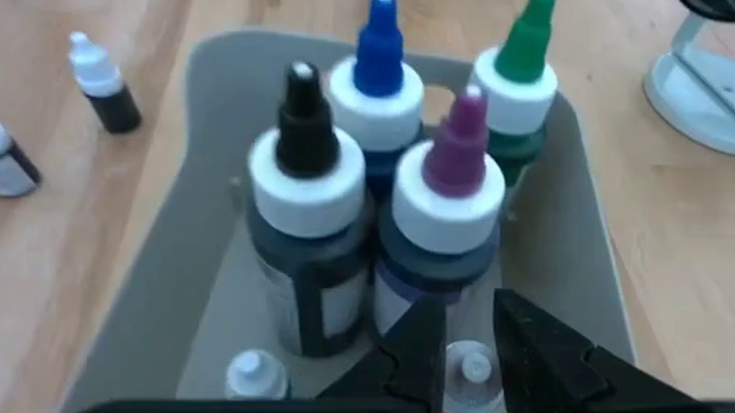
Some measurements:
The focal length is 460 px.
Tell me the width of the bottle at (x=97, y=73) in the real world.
1.8cm
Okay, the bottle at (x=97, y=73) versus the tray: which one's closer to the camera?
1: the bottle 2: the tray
2
